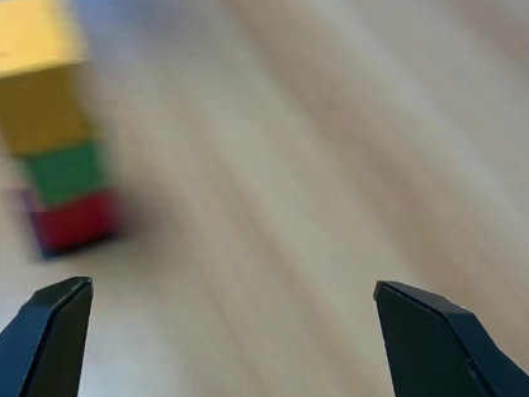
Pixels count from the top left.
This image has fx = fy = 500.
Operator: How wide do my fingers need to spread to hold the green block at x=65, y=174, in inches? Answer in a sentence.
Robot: The estimated width of the green block at x=65, y=174 is 1.2 inches.
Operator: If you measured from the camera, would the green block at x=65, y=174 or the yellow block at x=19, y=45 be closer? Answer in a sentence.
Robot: In the depth comparison of the green block at x=65, y=174 and the yellow block at x=19, y=45, the closer one is the yellow block.
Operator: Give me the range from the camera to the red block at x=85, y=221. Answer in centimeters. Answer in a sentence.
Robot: From the viewpoint of this photo, the red block at x=85, y=221 is 25.7 centimeters away.
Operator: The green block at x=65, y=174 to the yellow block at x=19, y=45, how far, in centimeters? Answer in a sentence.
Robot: A string stretched from the green block at x=65, y=174 to the yellow block at x=19, y=45 would measure 5.8 centimeters.
